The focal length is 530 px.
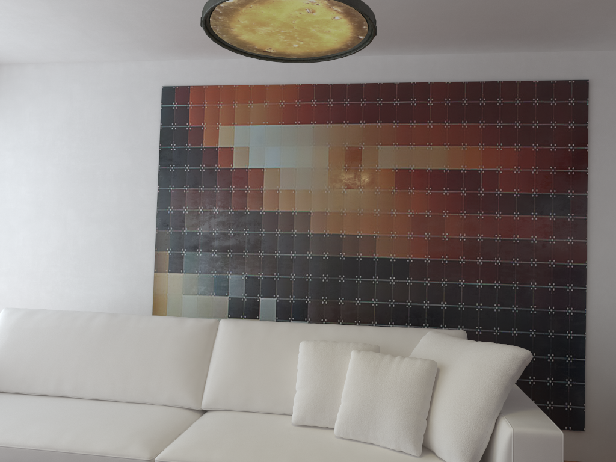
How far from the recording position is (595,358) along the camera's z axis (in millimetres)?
3220

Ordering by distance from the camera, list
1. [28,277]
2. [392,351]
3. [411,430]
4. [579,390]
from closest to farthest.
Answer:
1. [411,430]
2. [392,351]
3. [579,390]
4. [28,277]

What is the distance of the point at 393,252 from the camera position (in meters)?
3.41

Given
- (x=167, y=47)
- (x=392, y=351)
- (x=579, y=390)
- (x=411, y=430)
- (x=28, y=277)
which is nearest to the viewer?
(x=411, y=430)

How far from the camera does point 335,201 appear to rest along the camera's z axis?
3.48m

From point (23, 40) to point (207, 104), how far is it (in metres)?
1.22

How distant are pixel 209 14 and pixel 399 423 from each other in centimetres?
168

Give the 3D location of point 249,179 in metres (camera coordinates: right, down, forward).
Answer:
(-0.39, -0.34, 3.57)

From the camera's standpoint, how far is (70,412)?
2.52 m

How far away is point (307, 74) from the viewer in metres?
3.56

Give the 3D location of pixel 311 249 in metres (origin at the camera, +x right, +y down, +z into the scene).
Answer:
(0.03, 0.12, 3.49)

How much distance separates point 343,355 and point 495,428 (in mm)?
727

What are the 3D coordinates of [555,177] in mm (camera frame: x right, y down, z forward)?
(1525, -332, 3287)

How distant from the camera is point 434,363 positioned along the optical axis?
7.55 ft

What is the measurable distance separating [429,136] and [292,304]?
1.40 m

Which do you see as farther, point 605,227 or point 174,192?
point 174,192

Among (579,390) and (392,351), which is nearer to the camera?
(392,351)

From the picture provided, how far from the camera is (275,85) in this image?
3.57 m

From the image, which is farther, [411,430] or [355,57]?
[355,57]

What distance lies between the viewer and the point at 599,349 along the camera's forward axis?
3.22 metres

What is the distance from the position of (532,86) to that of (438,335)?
69.9 inches

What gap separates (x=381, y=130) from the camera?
3455 millimetres

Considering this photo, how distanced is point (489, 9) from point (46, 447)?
2.94 metres
